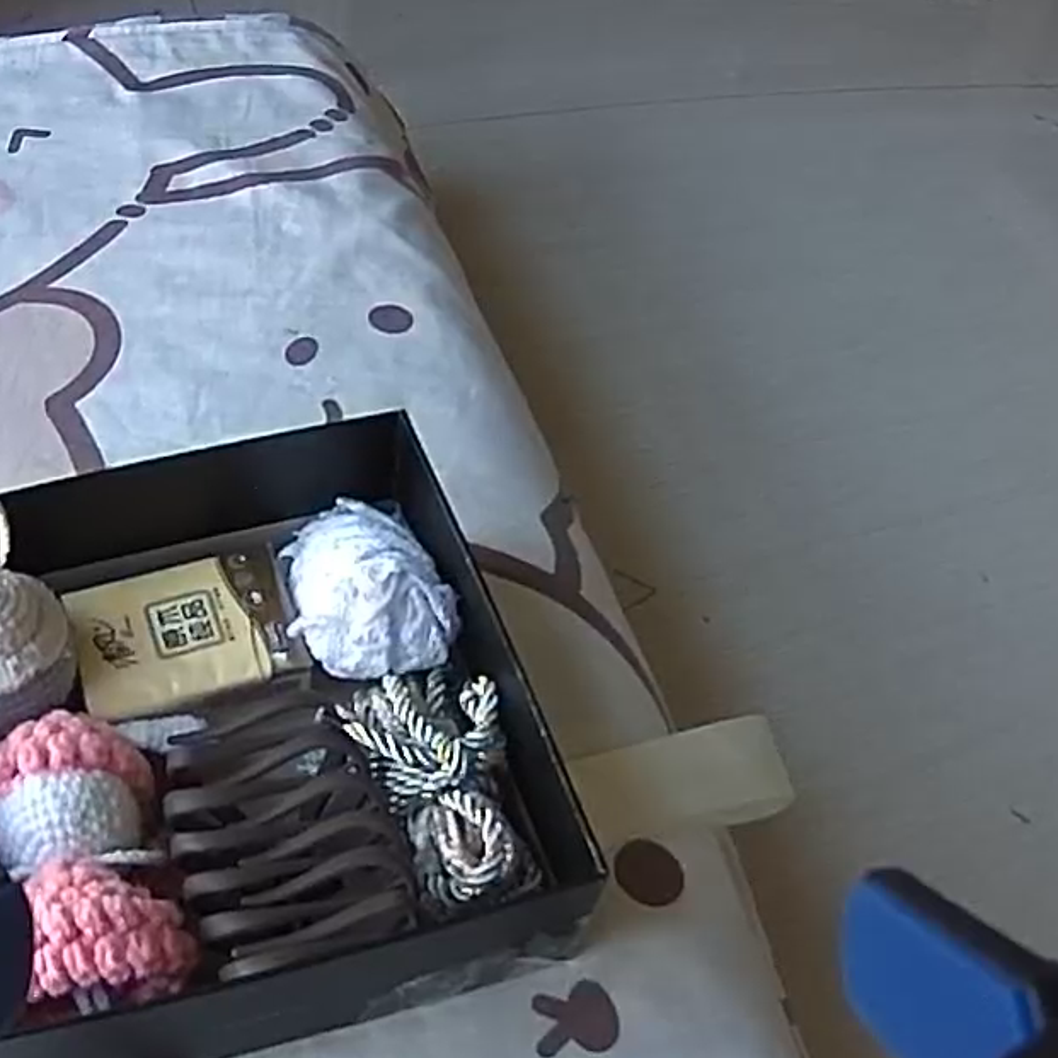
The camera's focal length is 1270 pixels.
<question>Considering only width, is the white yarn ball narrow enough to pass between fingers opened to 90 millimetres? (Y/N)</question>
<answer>Y</answer>
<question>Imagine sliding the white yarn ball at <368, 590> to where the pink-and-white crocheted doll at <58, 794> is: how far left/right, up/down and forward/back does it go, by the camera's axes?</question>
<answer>left: 86 millimetres; down: 58 millimetres; back: 43 millimetres</answer>
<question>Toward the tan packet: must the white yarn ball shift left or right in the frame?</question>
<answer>left</answer>
